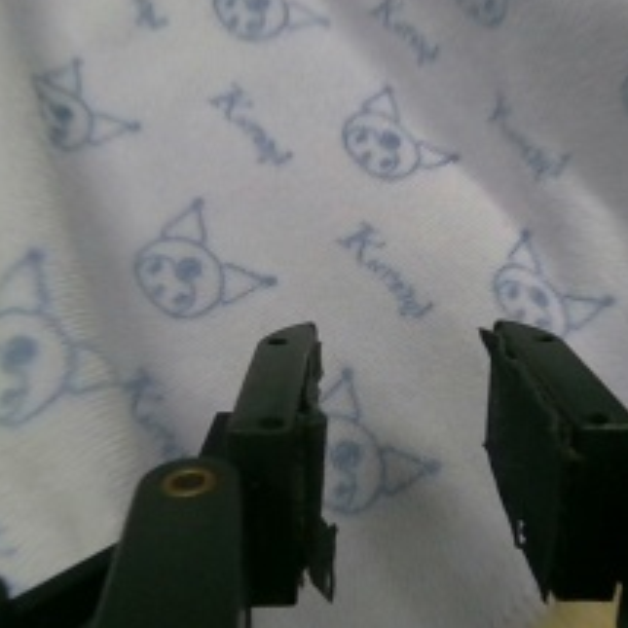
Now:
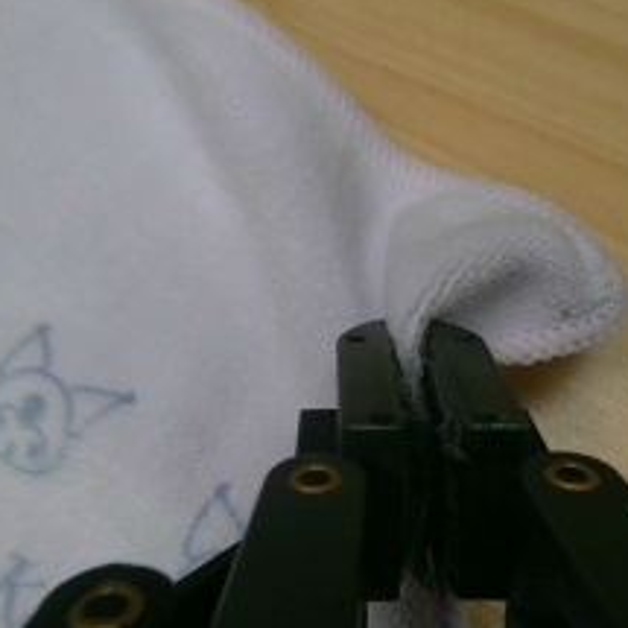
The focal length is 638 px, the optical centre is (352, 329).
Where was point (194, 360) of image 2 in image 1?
[547, 96]
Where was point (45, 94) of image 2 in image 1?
out of view
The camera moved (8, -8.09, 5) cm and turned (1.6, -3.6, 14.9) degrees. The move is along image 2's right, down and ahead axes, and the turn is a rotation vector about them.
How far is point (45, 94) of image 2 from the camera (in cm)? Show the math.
Match in image 1: out of view, so can't triangulate
Depth ≈ 15.4 cm
